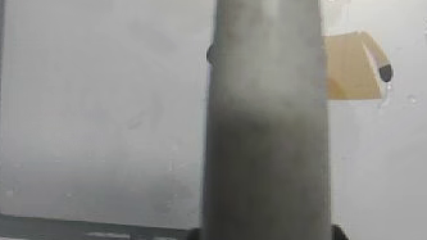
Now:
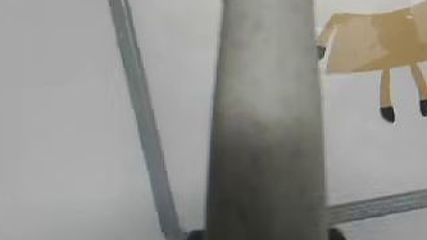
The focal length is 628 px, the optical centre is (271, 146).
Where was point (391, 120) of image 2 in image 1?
hidden
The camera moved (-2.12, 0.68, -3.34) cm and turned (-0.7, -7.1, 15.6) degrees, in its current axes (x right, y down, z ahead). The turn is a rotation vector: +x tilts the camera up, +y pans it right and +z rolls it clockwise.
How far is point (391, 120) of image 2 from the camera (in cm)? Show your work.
Same point in image 1: hidden, so can't triangulate
Depth by eye ≈ 26.1 cm
